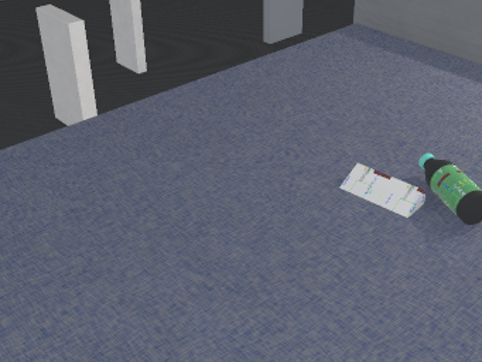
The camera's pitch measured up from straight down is 57 deg.
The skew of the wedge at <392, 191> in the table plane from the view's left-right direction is 42 deg.
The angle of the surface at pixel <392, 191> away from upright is 64 deg.
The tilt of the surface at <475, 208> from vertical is 0 deg.
